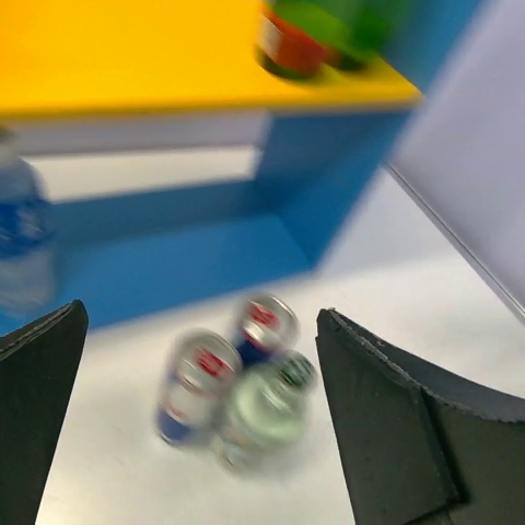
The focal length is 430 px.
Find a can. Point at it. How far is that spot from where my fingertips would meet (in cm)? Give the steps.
Where the fingertips would meet: pixel (200, 316), depth ≈ 14.9 cm
Can: pixel (205, 363), depth ≈ 32.7 cm
Ahead = object depth − fingertip depth = 32.7 − 14.9 = 17.8 cm
Right of the fingertips ≈ -0.3 cm
Down from the fingertips ≈ 5.7 cm
Total distance = √(ahead² + right² + down²) = √(17.8² + (-0.3)² + 5.7²) = 18.7 cm
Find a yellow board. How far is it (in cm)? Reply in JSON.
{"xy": [8, 59], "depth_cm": 27.2}
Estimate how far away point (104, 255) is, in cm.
52.2
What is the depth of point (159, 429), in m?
0.401
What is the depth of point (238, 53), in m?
0.355
